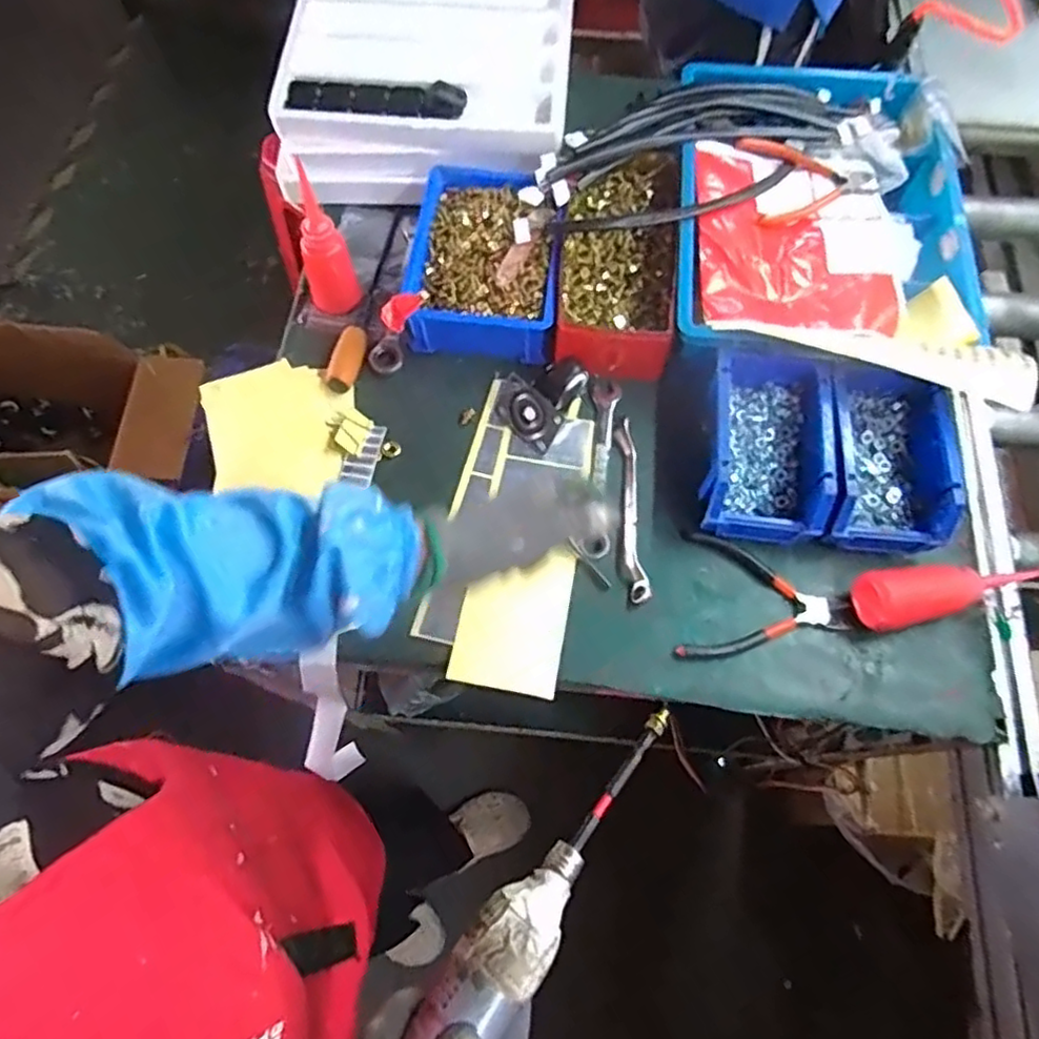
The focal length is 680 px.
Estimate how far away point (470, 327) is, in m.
0.667
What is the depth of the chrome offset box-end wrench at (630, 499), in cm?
62.8
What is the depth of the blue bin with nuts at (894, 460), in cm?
61.0
